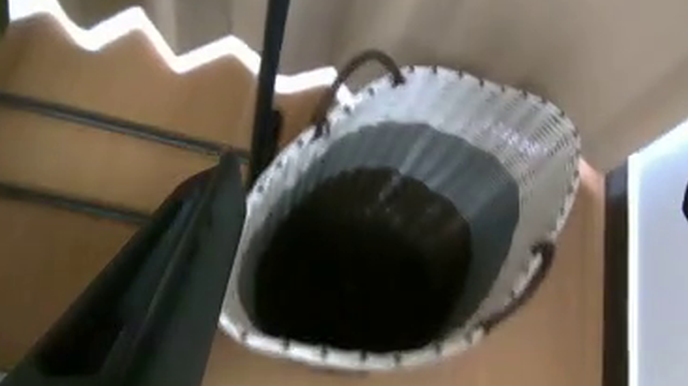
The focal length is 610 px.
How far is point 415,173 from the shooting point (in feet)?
3.576

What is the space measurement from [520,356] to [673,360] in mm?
280

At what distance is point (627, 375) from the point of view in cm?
113.6

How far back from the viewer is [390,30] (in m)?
1.153

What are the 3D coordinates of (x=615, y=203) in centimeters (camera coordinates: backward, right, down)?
(-126.0, 58.9, 2.2)

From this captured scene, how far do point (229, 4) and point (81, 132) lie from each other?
13.55 inches

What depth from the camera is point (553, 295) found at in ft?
3.952

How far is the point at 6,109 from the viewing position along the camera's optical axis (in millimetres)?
1101

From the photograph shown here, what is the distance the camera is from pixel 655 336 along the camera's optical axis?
1084mm

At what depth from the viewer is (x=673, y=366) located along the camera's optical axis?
1.022m

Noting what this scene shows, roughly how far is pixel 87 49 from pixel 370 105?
0.594 metres

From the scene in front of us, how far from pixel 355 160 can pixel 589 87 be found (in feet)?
1.631

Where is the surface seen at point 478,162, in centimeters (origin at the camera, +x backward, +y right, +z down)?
(-99.2, 22.4, -5.1)

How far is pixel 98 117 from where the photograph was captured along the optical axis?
44.14 inches

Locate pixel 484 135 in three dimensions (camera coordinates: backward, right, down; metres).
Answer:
(-0.945, 0.222, -0.090)

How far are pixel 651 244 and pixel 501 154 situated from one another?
0.438 metres

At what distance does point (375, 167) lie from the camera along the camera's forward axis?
1.091 m

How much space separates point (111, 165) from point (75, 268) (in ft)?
0.600
